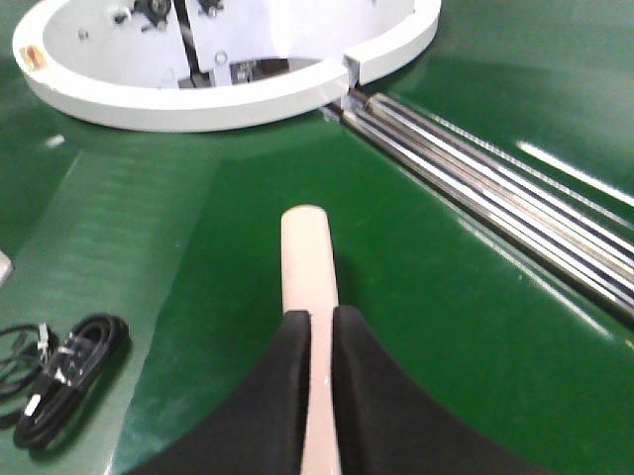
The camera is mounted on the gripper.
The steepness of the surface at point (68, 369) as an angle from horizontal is 16°.
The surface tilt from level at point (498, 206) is 1°.
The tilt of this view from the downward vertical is 43°.
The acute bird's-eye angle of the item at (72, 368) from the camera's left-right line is 76°.
